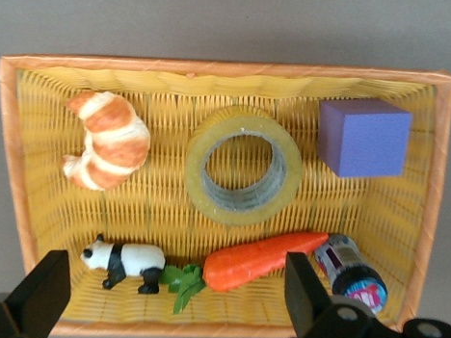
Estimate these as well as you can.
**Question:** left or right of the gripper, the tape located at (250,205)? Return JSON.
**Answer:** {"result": "right"}

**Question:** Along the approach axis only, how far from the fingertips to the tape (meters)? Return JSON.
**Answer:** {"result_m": 0.206}

